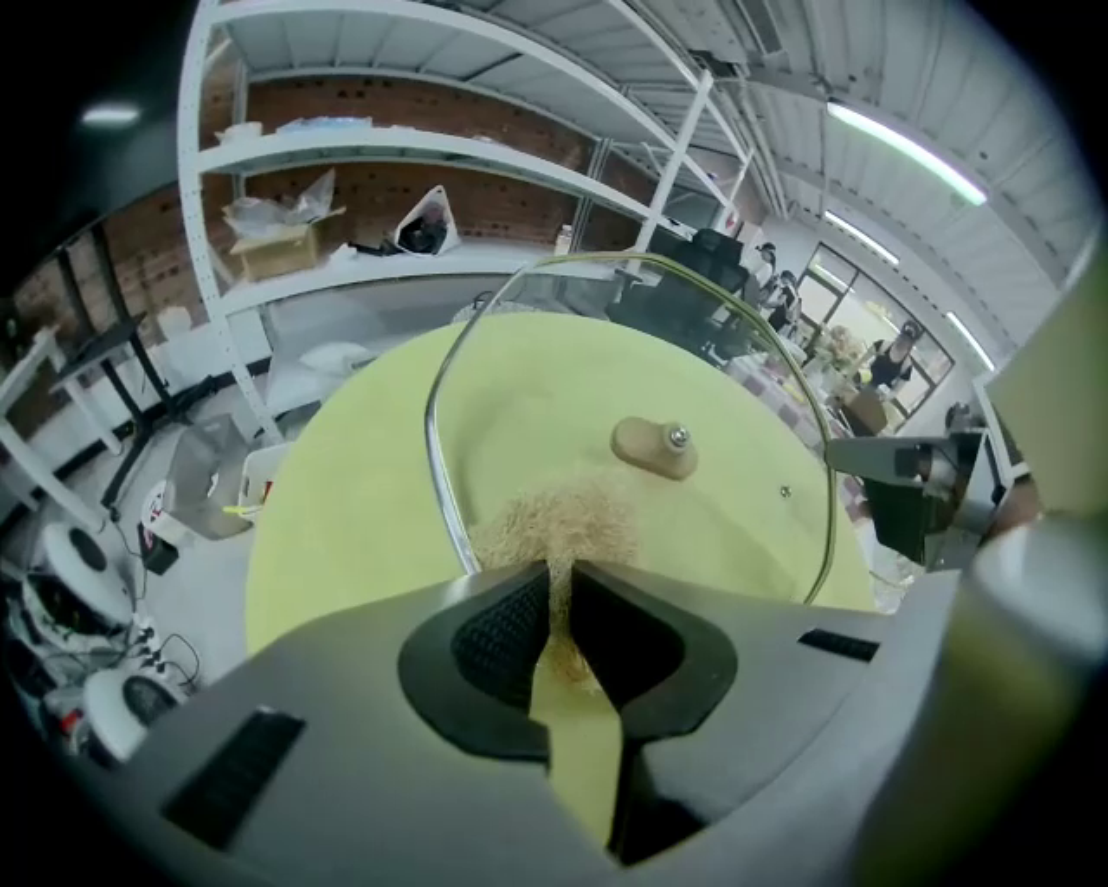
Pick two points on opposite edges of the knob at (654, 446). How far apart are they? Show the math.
Physical size ≈ 3.7 cm
Endpoints: (647, 470), (663, 422)
Size in the image = √((663 − 647)² + (470 − 422)²) = 51 px
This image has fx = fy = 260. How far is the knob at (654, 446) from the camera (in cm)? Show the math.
Depth = focal length × physical size ÷ size in the image = 260 × 3.7 ÷ 51 = 18.9 cm
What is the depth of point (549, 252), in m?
1.416
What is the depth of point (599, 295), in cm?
223.7
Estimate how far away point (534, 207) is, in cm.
141.0
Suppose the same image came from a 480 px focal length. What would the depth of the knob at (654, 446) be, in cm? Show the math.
Depth = focal length × physical size ÷ size in the image = 480 × 3.7 ÷ 51 = 34.8 cm
